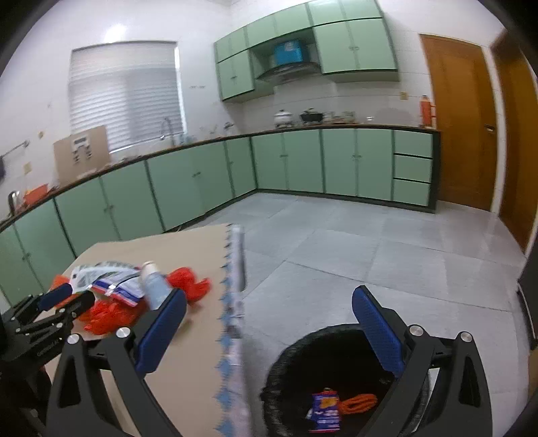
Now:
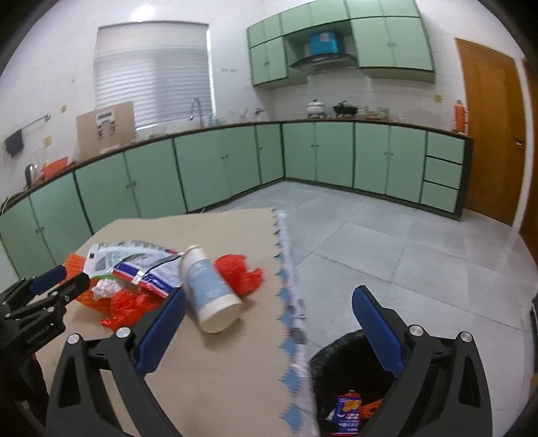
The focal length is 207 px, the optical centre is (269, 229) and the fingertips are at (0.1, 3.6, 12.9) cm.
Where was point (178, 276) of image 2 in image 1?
[140, 288]
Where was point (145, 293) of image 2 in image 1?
[116, 302]
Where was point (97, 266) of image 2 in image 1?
[79, 284]
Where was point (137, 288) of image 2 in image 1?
[109, 299]
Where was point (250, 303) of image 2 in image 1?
[198, 307]
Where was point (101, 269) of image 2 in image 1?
[82, 286]
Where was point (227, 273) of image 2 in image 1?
[175, 283]
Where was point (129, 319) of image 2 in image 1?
[104, 322]
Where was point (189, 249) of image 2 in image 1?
[144, 264]
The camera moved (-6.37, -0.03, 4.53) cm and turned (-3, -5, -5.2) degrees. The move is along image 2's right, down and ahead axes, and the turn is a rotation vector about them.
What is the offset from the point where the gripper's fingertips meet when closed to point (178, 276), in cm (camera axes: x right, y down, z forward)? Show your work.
Match in image 1: (140, 288)
Lens distortion: too large to triangulate
Depth by eye ≈ 24.3 cm
Right of the camera ≈ -11.7 cm
Down from the camera ≈ 6.1 cm
From the fingertips = (right, down, depth) - fingertips = (-11.7, 6.1, 24.3) - (0.1, 3.6, 12.9) = (-11.8, 2.5, 11.4) cm
Between the fingers? no
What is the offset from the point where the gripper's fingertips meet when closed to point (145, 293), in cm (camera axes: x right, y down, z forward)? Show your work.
Match in image 1: (116, 302)
Lens distortion: too large to triangulate
Depth by eye ≈ 19.2 cm
Right of the camera ≈ -13.7 cm
Down from the camera ≈ 7.2 cm
From the fingertips = (right, down, depth) - fingertips = (-13.7, 7.2, 19.2) - (0.1, 3.6, 12.9) = (-13.8, 3.6, 6.3) cm
Between the fingers? no
